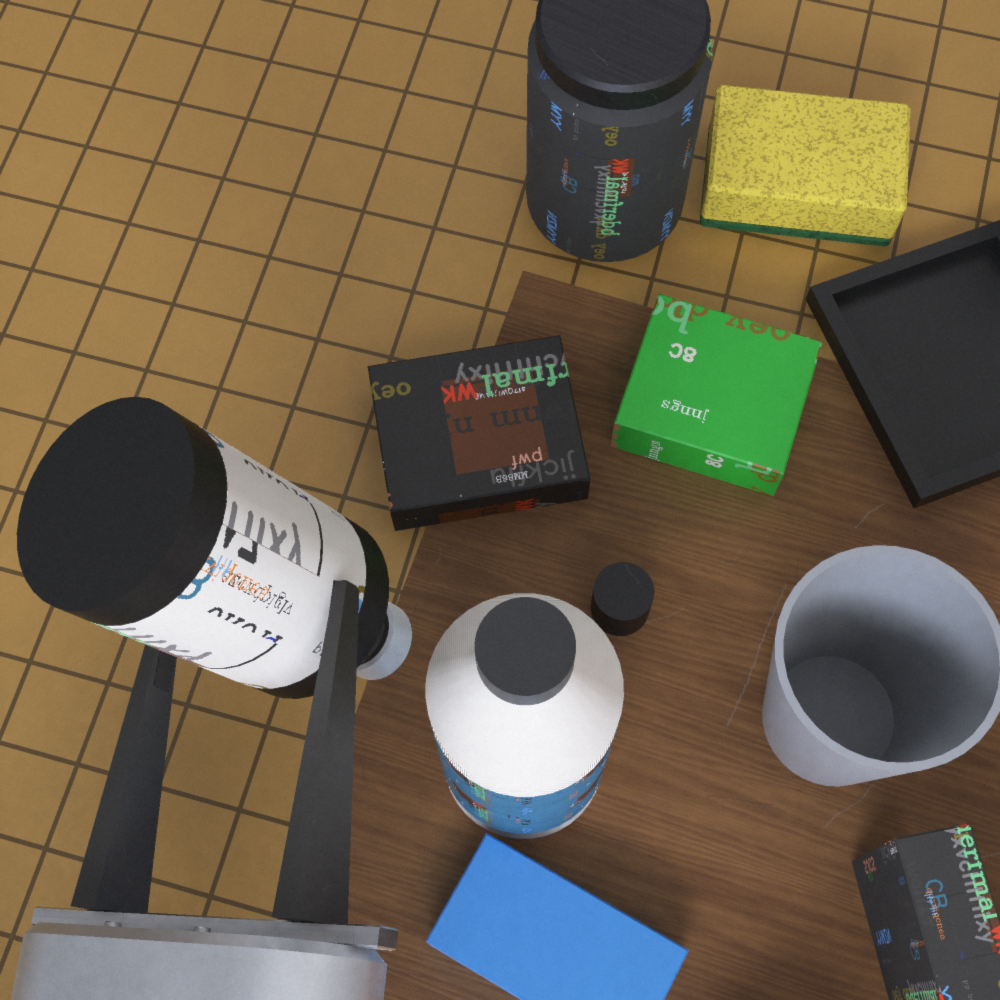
1. The cup at 880,668 and the bottle at 199,551: which one is nearer to the camera?
bottle
2. What's the camera depth reading for the block at 549,934, in centimetres? Just the number.
53.7
3. When you look at this picture and think about how far things are from the camera, which would you say is nearer, pixel 929,255 or pixel 115,464?
pixel 115,464
